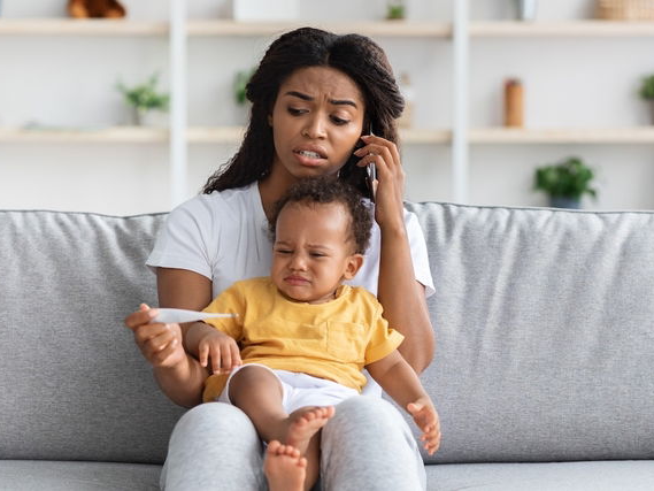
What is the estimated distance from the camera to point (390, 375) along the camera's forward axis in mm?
1623

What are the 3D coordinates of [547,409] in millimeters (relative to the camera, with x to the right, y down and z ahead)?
(384, 286, 1809)

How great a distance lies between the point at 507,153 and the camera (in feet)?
16.0

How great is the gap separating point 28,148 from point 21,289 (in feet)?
10.3

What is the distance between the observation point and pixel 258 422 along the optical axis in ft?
4.69

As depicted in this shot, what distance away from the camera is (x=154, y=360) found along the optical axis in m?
1.42

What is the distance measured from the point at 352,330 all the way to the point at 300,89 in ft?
1.43

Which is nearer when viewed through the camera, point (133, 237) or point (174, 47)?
point (133, 237)

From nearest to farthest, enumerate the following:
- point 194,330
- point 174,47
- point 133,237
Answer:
1. point 194,330
2. point 133,237
3. point 174,47

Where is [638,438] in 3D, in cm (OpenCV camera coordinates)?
(54, 34, 182)

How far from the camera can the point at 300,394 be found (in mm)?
1510

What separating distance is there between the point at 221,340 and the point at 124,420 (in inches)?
16.2

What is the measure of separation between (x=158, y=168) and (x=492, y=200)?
1.57m

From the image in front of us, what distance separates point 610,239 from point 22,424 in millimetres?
1103

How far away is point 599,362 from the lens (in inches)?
72.1

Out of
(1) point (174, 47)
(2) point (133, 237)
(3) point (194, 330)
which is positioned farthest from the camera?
(1) point (174, 47)

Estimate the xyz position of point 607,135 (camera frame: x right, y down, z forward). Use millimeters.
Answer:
(1230, -484, 4561)

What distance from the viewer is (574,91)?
488cm

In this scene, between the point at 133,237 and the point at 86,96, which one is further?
the point at 86,96

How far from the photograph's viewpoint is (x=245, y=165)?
1.87 m

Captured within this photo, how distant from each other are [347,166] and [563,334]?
0.49m

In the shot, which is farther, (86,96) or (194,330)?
(86,96)

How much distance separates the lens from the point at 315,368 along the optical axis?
1.55m
